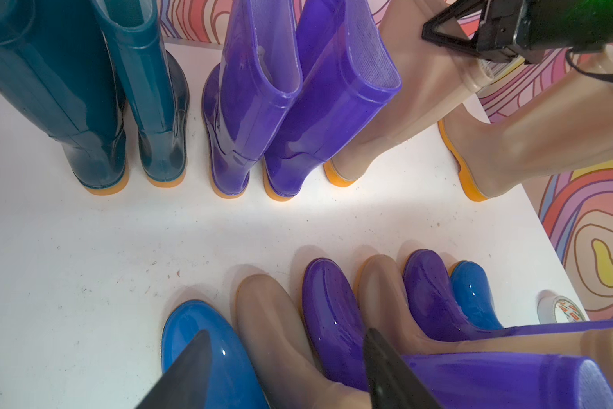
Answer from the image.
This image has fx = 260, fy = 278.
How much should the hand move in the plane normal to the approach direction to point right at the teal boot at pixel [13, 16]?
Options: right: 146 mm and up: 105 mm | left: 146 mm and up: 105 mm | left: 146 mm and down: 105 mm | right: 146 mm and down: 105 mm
left: 146 mm and up: 105 mm

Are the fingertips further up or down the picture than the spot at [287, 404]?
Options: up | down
up

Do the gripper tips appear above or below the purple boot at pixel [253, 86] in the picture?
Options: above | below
below

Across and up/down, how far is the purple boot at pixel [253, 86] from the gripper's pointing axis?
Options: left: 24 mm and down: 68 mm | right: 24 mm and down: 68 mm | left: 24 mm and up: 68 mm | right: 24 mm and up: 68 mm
left: 24 mm and up: 68 mm

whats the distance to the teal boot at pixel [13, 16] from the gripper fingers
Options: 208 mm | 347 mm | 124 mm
208 mm

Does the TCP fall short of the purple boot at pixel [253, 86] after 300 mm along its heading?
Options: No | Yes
No

